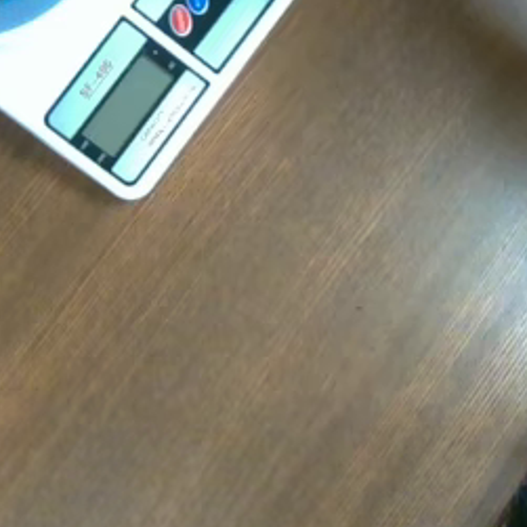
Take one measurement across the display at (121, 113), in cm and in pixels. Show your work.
Physical size ≈ 5.1 cm
Edge pixels: (97, 146), (157, 66)
Apparent size = √((157 - 97)² + (146 - 66)²) = 100 px
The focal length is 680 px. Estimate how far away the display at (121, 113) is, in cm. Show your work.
Distance from the camera = focal length × physical size / apparent size = 680 × 5.1 / 100 = 34.7 cm
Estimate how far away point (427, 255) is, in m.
0.362
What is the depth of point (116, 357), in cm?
35.1
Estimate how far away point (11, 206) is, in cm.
35.5
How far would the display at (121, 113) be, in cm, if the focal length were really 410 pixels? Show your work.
Distance from the camera = focal length × physical size / apparent size = 410 × 5.1 / 100 = 20.9 cm
